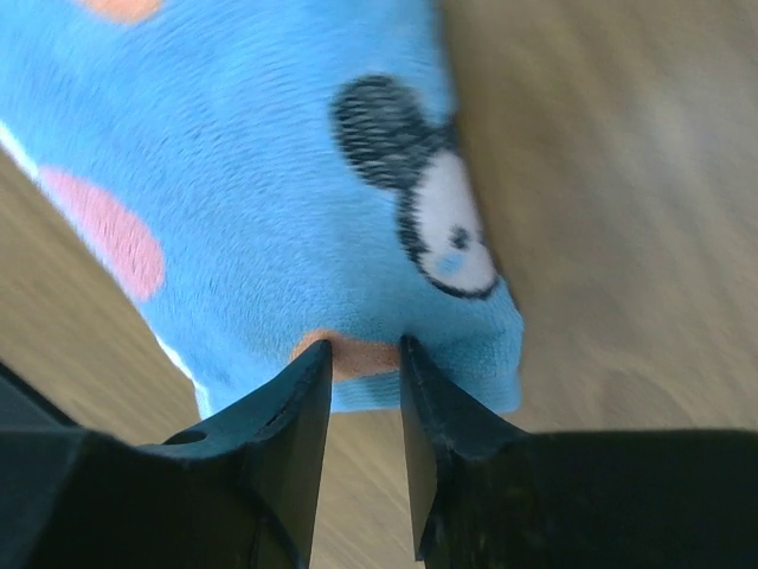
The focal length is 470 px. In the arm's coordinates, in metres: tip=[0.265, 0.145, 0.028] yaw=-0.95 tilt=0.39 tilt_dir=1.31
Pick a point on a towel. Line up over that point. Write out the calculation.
Towel: pixel (251, 157)
Going straight down, the gripper lands at: (365, 347)
Error right in the picture ≈ -0.029 m
Error up in the picture ≈ 0.059 m
Picture right, in the arm's axes = (cos(yaw), sin(yaw)) = (cos(-0.95), sin(-0.95)) = (0.582, -0.813)
Picture up, in the arm's axes = (-sin(yaw), cos(yaw)) = (0.813, 0.582)
Move = error right · picture right + error up · picture up = -0.029 · (0.582, -0.813) + 0.059 · (0.813, 0.582) = (0.031, 0.058) m
New position = tip + move = (0.265, 0.145) + (0.031, 0.058) = (0.296, 0.203) m
Distance to move = √(0.031² + 0.058²) = 0.066 m
Lined up before moving (within 0.02 m)? 0.066 ≥ 0.02, so no
